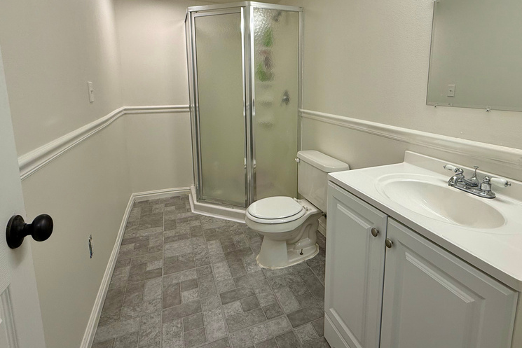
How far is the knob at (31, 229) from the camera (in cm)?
61.2
